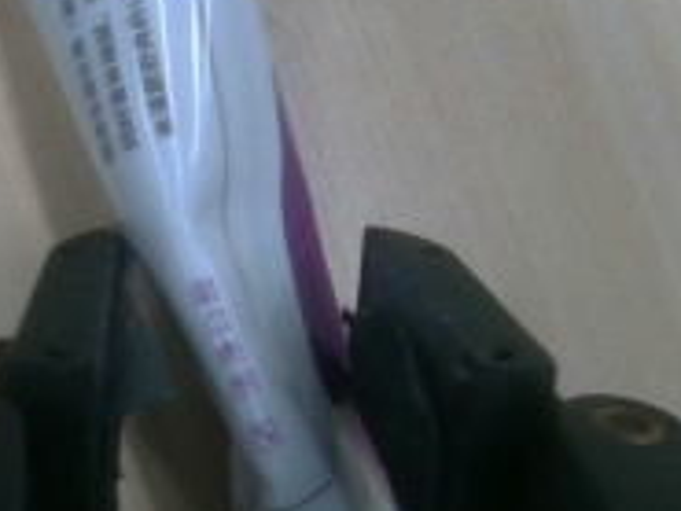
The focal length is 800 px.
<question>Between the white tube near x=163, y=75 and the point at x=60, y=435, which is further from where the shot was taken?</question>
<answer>The white tube near x=163, y=75</answer>
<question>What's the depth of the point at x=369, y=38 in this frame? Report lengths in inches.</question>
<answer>About 5.2 inches</answer>
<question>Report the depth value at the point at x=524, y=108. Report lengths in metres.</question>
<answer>About 0.141 metres</answer>
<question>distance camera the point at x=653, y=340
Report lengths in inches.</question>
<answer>About 5.9 inches</answer>
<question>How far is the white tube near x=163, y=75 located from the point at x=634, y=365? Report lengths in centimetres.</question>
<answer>About 10.0 centimetres</answer>
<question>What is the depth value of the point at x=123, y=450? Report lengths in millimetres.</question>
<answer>About 119 millimetres</answer>
